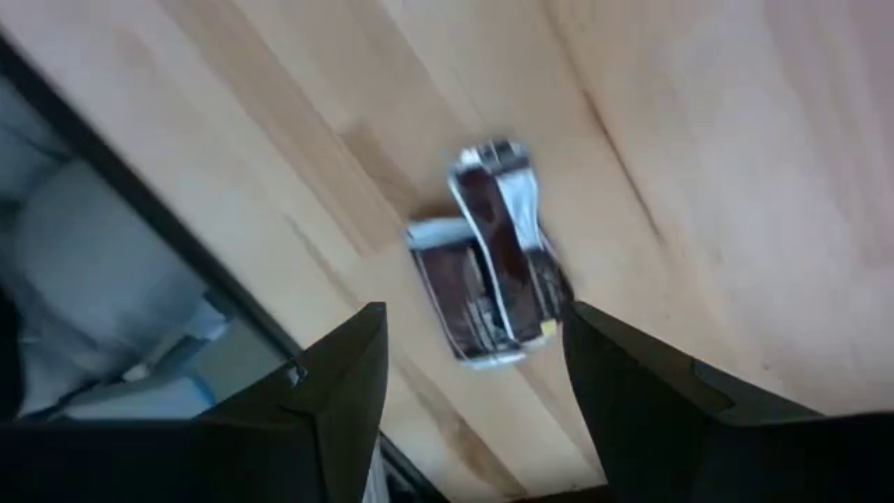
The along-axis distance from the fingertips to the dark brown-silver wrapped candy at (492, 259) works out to 63 mm.
